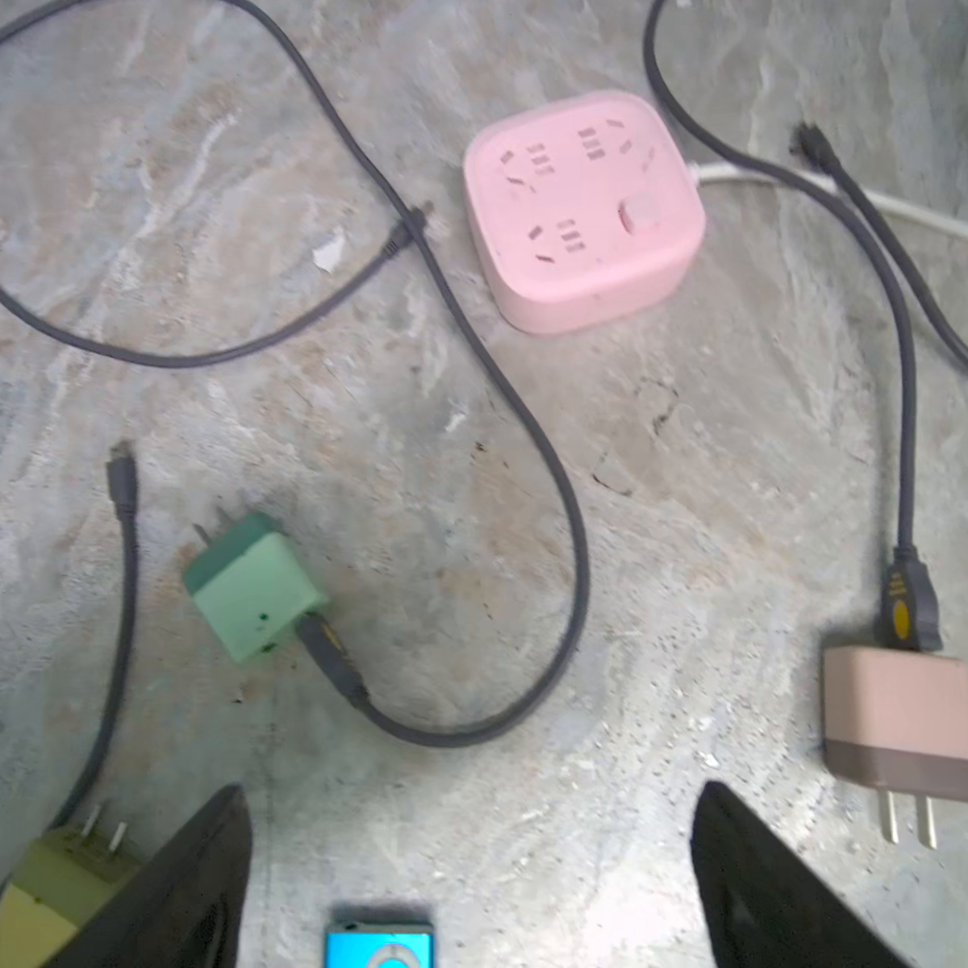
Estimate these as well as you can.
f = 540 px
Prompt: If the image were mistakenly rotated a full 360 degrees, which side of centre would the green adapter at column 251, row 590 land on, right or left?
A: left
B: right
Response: A: left

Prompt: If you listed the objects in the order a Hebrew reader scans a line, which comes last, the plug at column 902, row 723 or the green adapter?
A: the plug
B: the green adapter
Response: B: the green adapter

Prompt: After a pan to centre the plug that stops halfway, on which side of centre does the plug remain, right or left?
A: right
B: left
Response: A: right

